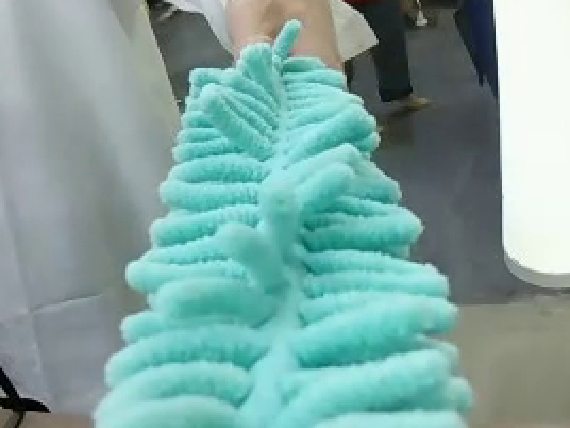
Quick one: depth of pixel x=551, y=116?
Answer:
73.1 cm
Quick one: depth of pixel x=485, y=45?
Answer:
216.2 cm
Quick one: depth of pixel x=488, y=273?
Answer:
181.5 cm
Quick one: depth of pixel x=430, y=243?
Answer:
197.1 cm
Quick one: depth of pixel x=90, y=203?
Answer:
68.1 cm
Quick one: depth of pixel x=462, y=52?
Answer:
295.2 cm
